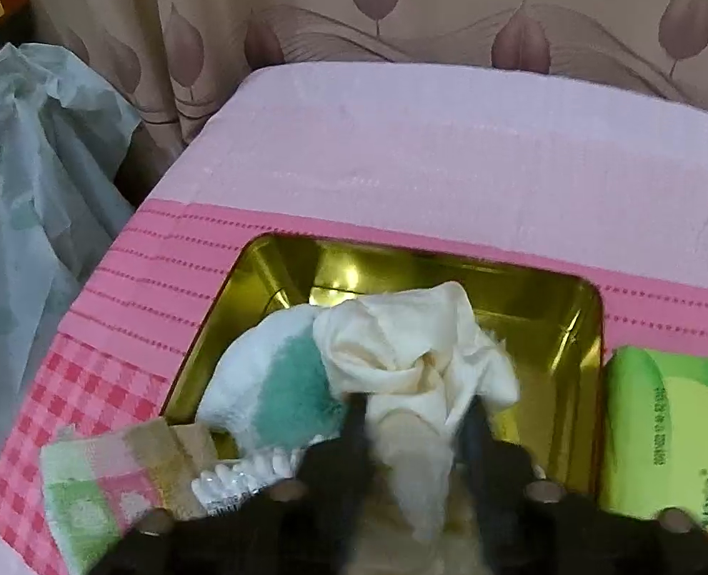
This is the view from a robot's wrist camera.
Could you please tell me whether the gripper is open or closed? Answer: Closed on an object
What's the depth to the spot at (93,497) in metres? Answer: Close to 0.113 meters.
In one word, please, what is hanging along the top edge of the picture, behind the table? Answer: Curtain
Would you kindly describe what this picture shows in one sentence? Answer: A dark gripper holds a cream cloth over a shiny gold tray on a pink and white covered table, with a fluffy white and teal item, cotton swabs, a checked cloth and a green packet nearby.
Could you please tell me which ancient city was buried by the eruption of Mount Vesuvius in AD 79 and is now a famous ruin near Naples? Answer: Pompeii
